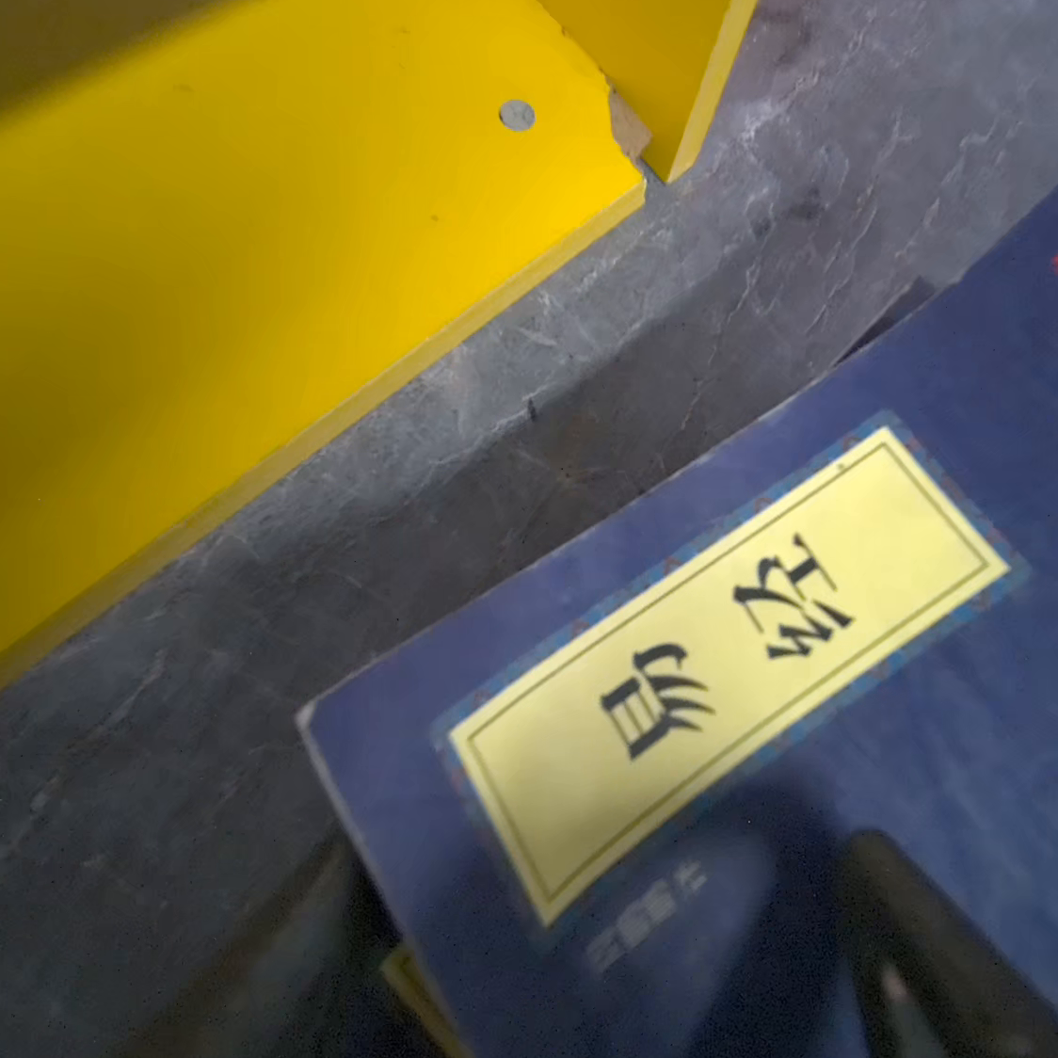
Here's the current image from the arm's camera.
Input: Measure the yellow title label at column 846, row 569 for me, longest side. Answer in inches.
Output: approx. 3.5 in
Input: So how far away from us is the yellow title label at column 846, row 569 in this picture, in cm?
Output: approx. 10.6 cm
